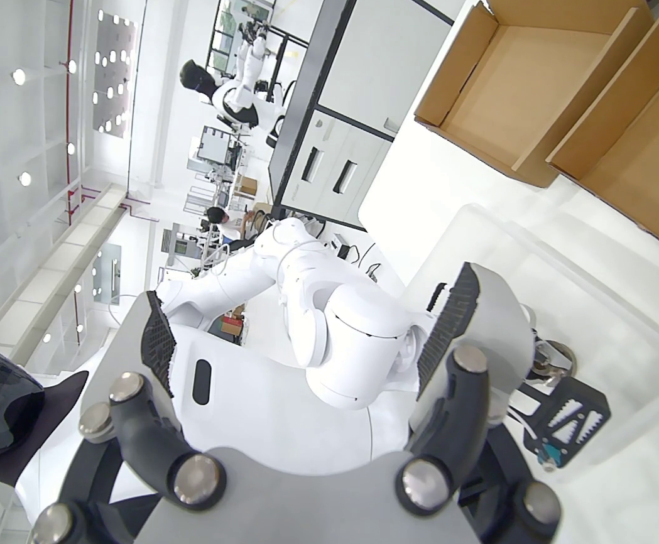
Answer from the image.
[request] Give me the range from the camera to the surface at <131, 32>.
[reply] 3.67 m
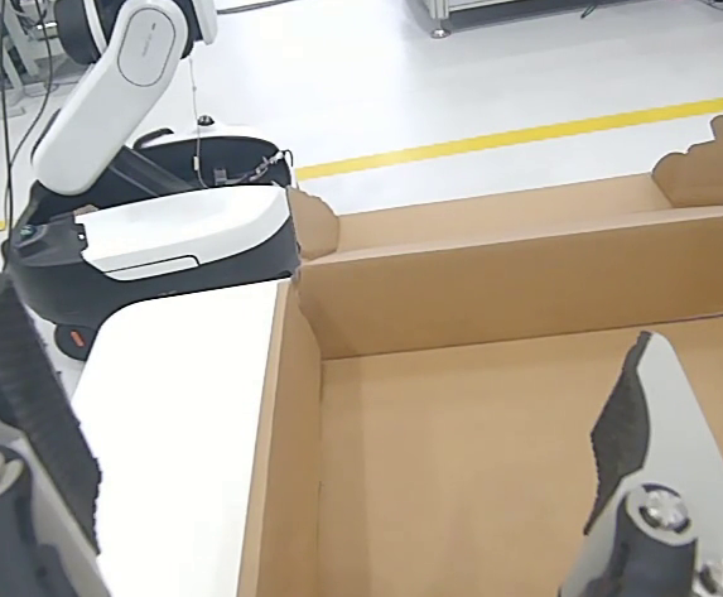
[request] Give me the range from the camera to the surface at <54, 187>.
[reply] 1.32 m
